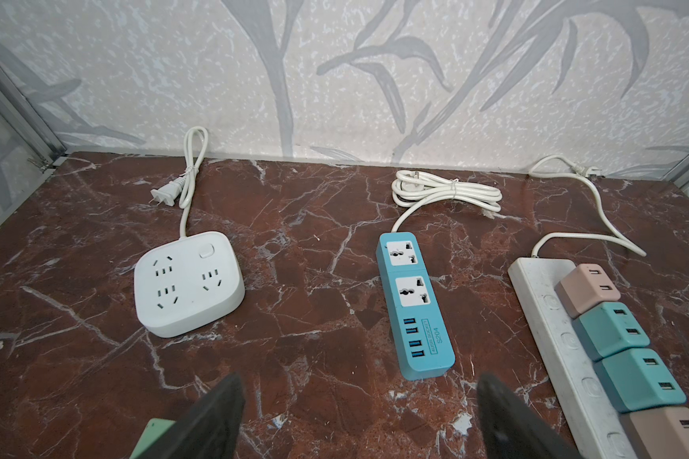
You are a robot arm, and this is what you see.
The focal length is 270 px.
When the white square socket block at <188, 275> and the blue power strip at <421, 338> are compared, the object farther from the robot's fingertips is the white square socket block.
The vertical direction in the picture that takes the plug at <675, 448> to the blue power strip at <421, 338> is up.
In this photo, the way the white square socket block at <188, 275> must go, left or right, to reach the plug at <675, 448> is right.
